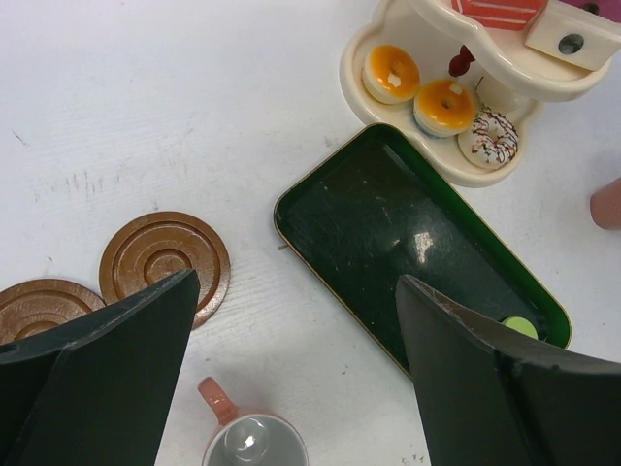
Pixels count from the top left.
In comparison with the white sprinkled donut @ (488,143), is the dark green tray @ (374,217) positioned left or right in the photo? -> Left
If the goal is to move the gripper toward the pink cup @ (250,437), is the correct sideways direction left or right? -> Left
